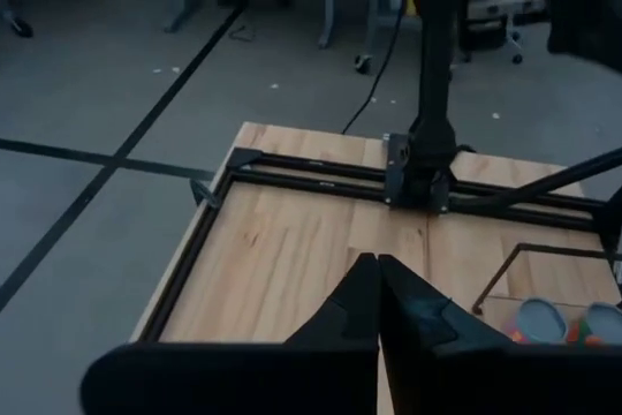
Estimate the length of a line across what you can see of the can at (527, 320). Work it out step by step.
Actual size ≈ 7.2 cm
Endpoints: (507, 320), (564, 320)
Size in the image = 564 - 507 = 57 px
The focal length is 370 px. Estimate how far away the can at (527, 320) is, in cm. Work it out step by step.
Distance = focal length · actual size / size in the image = 370 · 7.2 / 57 = 46.7 cm
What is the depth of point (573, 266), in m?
0.68
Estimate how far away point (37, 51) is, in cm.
267.2
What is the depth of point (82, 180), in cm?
188.9
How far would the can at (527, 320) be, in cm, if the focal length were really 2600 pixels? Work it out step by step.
Distance = focal length · actual size / size in the image = 2600 · 7.2 / 57 = 328.4 cm
